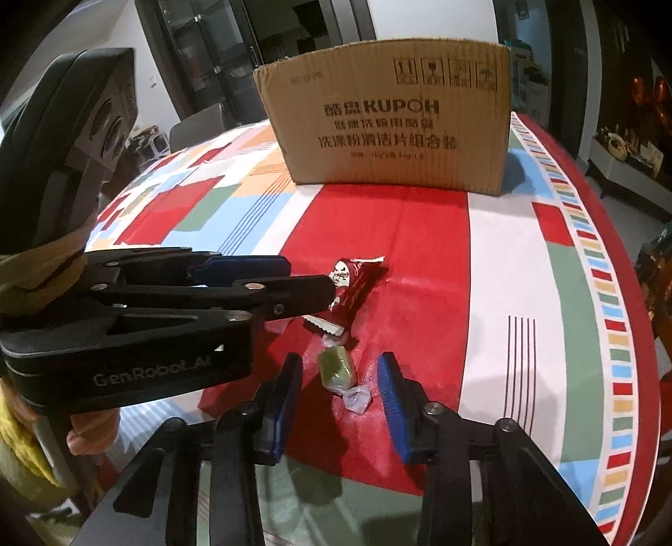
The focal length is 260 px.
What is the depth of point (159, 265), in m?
0.11
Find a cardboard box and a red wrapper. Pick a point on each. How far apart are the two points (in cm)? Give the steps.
Cardboard box: at (414, 112), depth ≈ 17.5 cm
Red wrapper: at (353, 277), depth ≈ 16.4 cm
Offset in the image plane ≈ 15.2 cm
Depth offset = 17.5 − 16.4 = 1.1 cm
Straight-line distance = √(offset in the image plane² + depth offset²) = √(15.2² + 1.1²) = 15.2 cm
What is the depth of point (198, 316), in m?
0.07
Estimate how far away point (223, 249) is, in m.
0.25
